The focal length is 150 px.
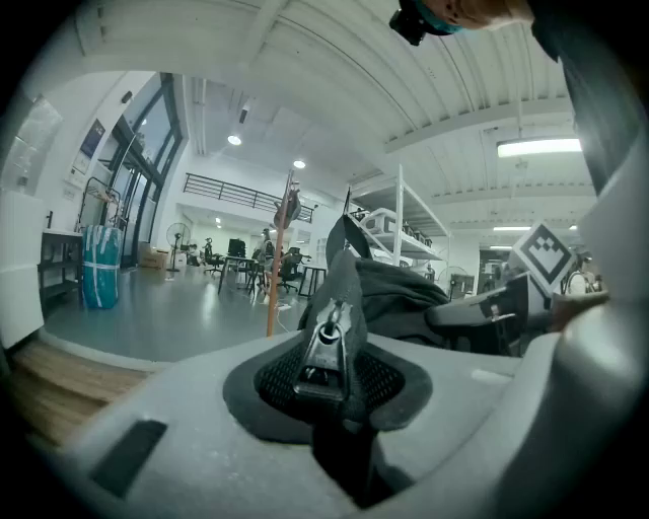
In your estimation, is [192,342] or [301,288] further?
[301,288]

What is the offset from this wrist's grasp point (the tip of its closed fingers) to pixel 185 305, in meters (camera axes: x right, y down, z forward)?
(-2.116, 0.698, 1.673)

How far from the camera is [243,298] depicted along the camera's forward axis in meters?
2.677

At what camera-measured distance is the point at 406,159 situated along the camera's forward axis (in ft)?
6.381

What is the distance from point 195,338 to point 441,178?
425.2cm

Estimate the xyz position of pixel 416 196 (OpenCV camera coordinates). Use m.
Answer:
(0.846, -0.554, 1.232)

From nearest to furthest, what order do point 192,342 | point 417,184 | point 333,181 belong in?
point 192,342 < point 417,184 < point 333,181

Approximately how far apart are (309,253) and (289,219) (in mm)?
6091

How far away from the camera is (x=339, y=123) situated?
1.441 m

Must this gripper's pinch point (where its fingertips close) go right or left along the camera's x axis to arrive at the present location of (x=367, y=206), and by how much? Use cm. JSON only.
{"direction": "right", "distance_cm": 48.6}

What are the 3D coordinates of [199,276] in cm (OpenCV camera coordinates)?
(-354.6, 57.1, 361.8)

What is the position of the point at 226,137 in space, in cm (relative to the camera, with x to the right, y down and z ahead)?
(-348.3, -425.5, 407.8)

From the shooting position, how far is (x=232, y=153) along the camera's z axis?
4928 millimetres

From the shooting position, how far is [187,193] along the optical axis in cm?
423.0

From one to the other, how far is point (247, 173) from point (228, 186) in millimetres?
956

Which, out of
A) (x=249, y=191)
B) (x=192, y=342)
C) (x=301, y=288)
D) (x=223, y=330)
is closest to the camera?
(x=192, y=342)

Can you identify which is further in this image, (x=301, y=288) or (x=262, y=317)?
(x=301, y=288)

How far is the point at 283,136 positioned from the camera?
14.961ft

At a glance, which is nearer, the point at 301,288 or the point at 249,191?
the point at 301,288

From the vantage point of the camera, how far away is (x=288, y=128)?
421.0 cm

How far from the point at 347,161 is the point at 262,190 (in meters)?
3.781

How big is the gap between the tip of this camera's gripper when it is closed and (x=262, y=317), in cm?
225.2

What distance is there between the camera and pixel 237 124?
3.656m

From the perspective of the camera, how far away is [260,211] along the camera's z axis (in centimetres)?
595.8

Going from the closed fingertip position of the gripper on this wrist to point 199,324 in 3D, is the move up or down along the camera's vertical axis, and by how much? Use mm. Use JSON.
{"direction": "down", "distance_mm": 782}

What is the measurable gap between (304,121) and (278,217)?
16.892 ft

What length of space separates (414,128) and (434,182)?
1.381 m
